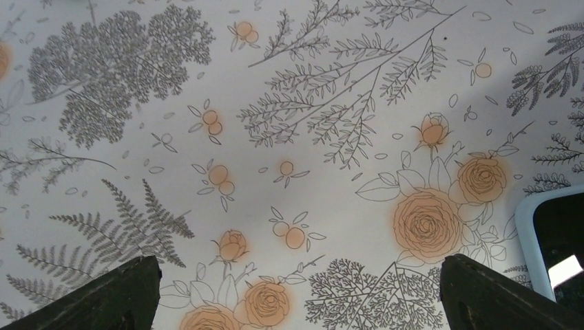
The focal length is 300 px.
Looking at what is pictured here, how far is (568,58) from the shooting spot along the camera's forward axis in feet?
0.568

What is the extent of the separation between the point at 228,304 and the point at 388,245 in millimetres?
102

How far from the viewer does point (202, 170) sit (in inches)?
7.35

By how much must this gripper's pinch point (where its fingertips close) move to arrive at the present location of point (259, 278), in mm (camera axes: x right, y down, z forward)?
(-22, 34, 83)

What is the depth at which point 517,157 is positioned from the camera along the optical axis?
171mm

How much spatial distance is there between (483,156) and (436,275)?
7.4cm

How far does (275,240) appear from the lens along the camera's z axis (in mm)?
180

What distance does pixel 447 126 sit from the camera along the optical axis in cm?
17.6

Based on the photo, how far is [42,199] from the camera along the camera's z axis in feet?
0.638

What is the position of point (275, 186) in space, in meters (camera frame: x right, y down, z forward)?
(-0.011, 0.014, 0.182)

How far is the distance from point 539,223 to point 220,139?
186 millimetres

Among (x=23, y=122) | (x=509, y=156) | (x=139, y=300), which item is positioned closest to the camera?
(x=139, y=300)

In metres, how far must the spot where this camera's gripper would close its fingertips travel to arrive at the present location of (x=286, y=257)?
0.086

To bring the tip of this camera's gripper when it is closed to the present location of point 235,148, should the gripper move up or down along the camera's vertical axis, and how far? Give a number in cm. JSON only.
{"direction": "up", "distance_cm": 4.4}

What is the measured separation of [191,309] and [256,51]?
165 mm

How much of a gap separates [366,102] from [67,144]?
0.197 meters

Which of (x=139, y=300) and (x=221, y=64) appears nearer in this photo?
(x=139, y=300)

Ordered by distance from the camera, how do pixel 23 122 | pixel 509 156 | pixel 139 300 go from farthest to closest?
pixel 23 122
pixel 509 156
pixel 139 300

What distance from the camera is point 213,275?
0.594 ft

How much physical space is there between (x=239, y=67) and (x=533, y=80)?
6.98 inches

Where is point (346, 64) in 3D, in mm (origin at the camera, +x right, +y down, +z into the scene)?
(33, -62, 184)

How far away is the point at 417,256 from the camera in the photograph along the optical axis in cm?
17.2

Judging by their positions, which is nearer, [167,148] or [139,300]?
[139,300]

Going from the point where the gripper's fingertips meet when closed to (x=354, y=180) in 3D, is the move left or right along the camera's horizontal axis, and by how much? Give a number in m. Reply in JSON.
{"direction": "right", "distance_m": 0.035}

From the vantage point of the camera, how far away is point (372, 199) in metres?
0.177

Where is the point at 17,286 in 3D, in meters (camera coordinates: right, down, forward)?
(-0.178, 0.079, 0.191)
